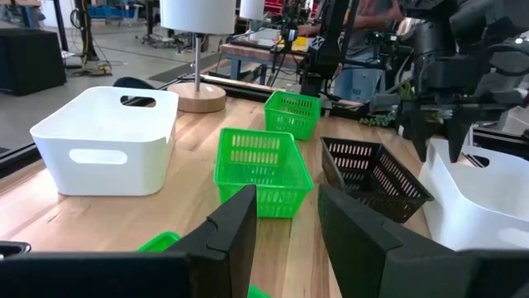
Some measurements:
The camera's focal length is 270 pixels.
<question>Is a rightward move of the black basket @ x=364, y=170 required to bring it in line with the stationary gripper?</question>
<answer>No.</answer>
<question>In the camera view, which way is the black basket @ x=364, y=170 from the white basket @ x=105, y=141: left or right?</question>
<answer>Right.</answer>
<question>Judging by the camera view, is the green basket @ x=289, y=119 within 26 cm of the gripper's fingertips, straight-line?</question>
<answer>No.</answer>
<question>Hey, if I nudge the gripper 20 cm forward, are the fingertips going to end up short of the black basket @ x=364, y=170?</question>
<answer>Yes.</answer>
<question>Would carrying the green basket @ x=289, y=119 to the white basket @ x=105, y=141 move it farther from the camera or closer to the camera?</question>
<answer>Closer.</answer>
